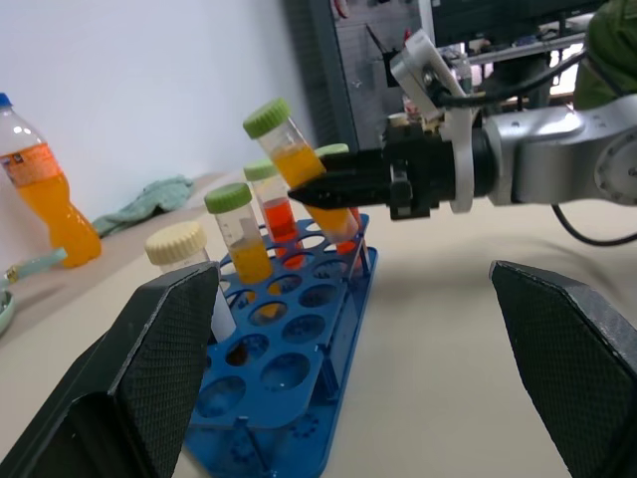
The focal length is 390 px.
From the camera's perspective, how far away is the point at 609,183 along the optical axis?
0.25 meters

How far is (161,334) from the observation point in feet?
0.23

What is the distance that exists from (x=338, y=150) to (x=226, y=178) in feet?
1.78

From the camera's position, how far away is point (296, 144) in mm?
247

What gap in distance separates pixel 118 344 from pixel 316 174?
0.21 metres

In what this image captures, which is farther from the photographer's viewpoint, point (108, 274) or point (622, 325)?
point (108, 274)

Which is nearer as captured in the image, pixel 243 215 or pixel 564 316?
pixel 564 316

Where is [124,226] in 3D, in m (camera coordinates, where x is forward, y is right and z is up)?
(0.696, -0.342, 0.021)

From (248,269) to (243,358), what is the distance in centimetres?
8.0

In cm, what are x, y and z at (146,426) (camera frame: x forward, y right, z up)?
(6.3, -2.8, -3.0)

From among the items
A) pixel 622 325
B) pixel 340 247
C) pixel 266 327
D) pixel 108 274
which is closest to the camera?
pixel 622 325

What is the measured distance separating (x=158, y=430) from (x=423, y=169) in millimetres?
228

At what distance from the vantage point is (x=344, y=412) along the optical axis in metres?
0.23

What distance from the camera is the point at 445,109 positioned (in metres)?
0.24

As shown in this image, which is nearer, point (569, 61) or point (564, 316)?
point (564, 316)

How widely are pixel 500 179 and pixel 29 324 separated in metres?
0.51

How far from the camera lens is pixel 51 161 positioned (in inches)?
21.44

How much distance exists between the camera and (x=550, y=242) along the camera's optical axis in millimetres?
332

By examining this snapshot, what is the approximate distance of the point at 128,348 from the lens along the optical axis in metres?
0.06

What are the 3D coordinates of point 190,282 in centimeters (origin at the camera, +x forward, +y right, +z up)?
(8.3, -2.7, -0.9)

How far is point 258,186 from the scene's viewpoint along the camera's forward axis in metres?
0.35

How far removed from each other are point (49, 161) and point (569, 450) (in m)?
0.65

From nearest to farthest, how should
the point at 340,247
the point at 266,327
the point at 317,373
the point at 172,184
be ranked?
the point at 317,373
the point at 266,327
the point at 340,247
the point at 172,184
